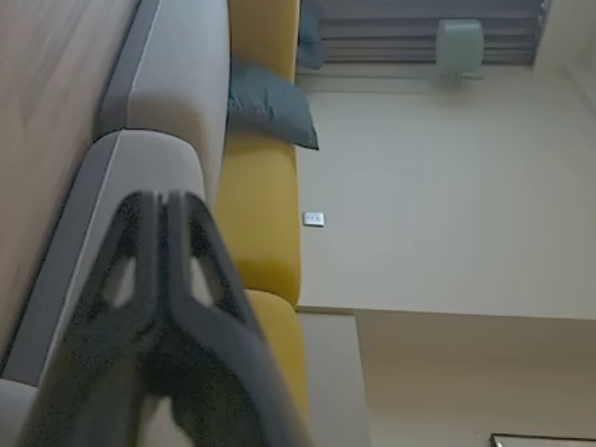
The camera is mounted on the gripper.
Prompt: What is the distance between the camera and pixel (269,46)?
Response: 120.7 in

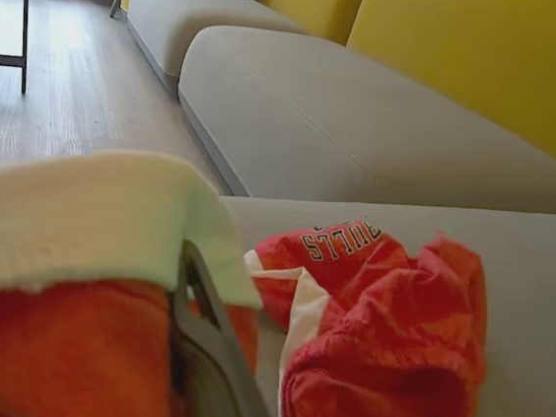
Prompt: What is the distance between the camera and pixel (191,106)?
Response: 59.0 in

